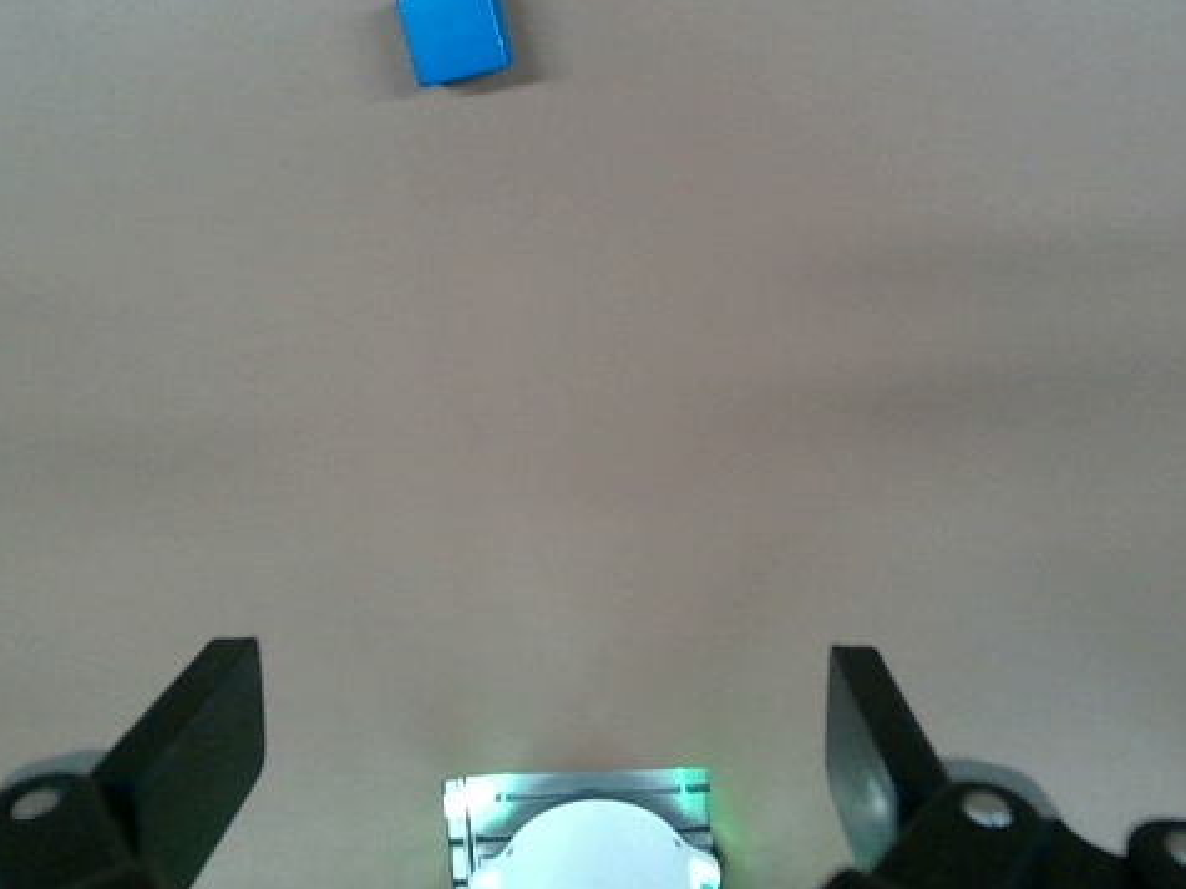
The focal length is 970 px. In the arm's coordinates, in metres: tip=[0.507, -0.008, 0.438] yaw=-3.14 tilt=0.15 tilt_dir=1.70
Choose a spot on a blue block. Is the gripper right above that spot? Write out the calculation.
Blue block: pixel (454, 33)
Where the gripper would land: (579, 227)
Error right in the picture ≈ -0.064 m
Error up in the picture ≈ 0.113 m
Picture right, in the arm's axes = (cos(yaw), sin(yaw)) = (cos(-3.14), sin(-3.14)) = (-1.000, -0.002)
Picture up, in the arm's axes = (-sin(yaw), cos(yaw)) = (0.002, -1.000)
Move = error right × picture right + error up × picture up = -0.064 × (-1.000, -0.002) + 0.113 × (0.002, -1.000) = (0.064, -0.113) m
Goal = tip + move = (0.507, -0.008) + (0.064, -0.113) = (0.571, -0.121) m
Length of the move = √(0.064² + (-0.113)²) = 0.130 m
Lined up (within 0.02 m)? 0.130 ≥ 0.02, so no
